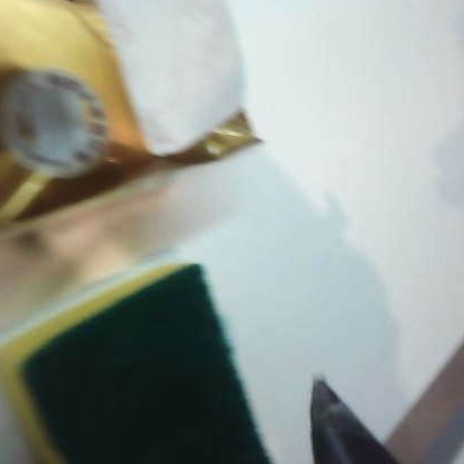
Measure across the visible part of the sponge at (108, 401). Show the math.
Actual size ~ 6.7 cm
Opposite edges: (27, 430), (229, 360)
Apparent size = sqrt((229 - 27)**2 + (430 - 360)**2) = 214 px
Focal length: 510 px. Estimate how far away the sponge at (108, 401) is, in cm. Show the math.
Depth = focal length * actual size / apparent size = 510 * 6.7 / 214 = 16.0 cm
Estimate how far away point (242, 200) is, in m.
0.23
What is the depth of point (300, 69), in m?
0.28
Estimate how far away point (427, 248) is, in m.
0.32
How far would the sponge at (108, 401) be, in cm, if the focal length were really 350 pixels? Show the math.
Depth = focal length * actual size / apparent size = 350 * 6.7 / 214 = 11.0 cm
